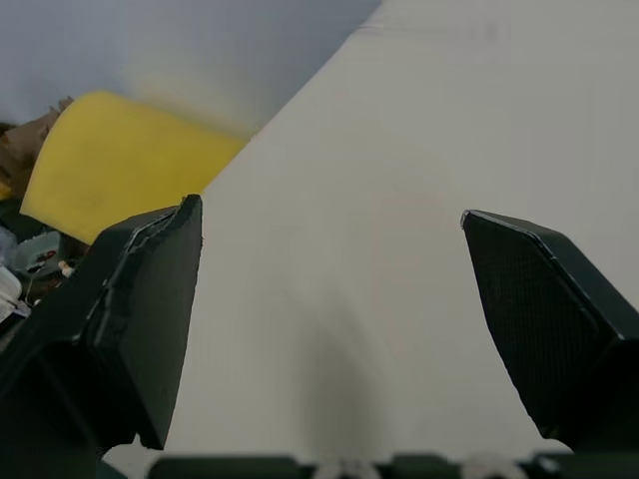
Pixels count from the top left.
Need the farther of the spot at (480,259) and the spot at (558,312) from the camera. The spot at (480,259).
Does the spot at (509,258) sit beyond the 3.9 centimetres mark from the camera? Yes.
Find the distance between the spot at (352,340) and the camera. Report lengths in centimeters. Round it. About 15 centimetres.
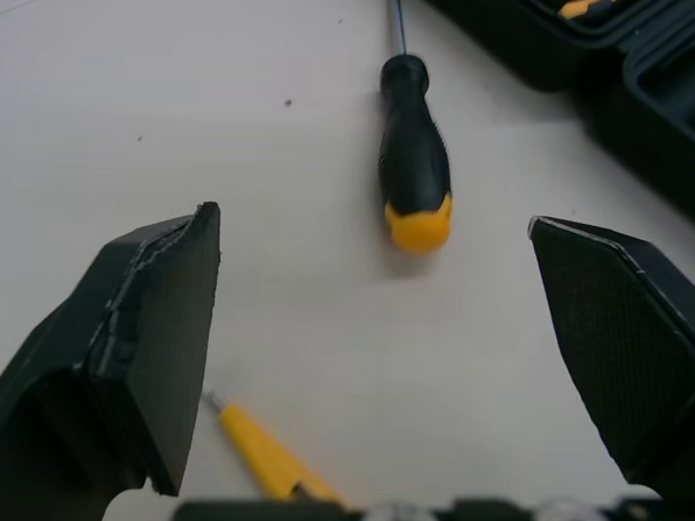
Need the farther of the spot at (168,244) and the spot at (295,108) from the camera. The spot at (295,108).
Does the spot at (365,398) sit beyond the 20 centimetres mark from the camera? No.
Find the distance between the spot at (601,132) and the camera. Report lengths in centimeters. Round it. About 22 centimetres.
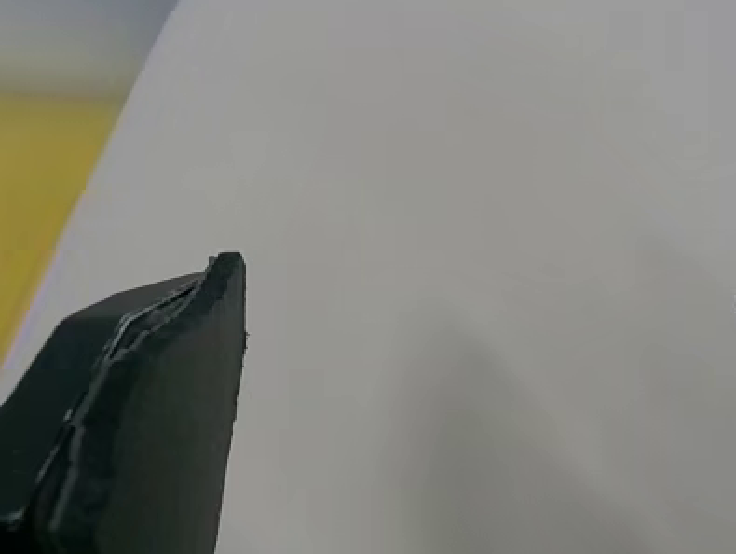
Need the farther of the spot at (149,306) and the spot at (554,407) from the camera. The spot at (554,407).
Does the spot at (554,413) sit beyond the 6 centimetres mark from the camera? Yes.
Find the distance between the spot at (235,297) and the camera. Report lengths in centimeters. Round it. About 9 centimetres.
